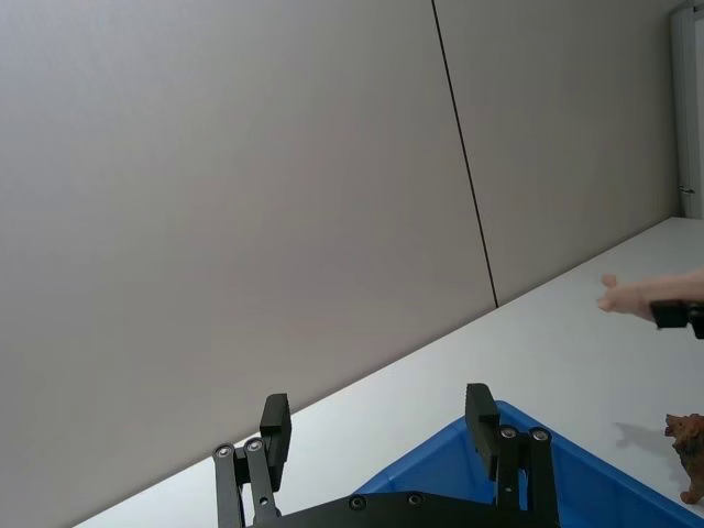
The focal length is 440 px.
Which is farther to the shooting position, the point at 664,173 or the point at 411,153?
the point at 664,173

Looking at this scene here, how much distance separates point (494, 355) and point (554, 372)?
0.258 ft

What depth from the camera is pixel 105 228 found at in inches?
18.23

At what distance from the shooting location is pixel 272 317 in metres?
0.552

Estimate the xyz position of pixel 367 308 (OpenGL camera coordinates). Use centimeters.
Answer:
(1.9, -7.1, -60.3)

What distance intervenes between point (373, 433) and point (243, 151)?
35.8 centimetres

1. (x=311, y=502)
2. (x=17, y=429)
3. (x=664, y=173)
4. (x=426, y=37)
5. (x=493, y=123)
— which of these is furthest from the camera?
(x=664, y=173)

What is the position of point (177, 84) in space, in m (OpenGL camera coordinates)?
(-0.190, 0.187, -0.464)

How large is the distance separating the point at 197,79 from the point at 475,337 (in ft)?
1.580

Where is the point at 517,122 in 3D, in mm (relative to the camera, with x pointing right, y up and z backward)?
(240, 198, -633)

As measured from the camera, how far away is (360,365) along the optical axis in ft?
2.013

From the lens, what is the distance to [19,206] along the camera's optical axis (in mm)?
430

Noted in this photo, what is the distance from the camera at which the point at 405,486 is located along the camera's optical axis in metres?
0.351

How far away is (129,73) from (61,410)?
1.226 ft

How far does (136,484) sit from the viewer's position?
521 millimetres

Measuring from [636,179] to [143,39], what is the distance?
772 millimetres

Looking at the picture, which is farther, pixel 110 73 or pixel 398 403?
pixel 398 403

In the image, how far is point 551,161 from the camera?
670 millimetres

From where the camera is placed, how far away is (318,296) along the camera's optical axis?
22.51 inches

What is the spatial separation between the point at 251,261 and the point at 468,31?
0.418m

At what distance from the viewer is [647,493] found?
276 mm

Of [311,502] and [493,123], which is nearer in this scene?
[311,502]

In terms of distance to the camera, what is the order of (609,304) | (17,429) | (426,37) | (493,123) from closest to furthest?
(609,304) < (17,429) < (426,37) < (493,123)
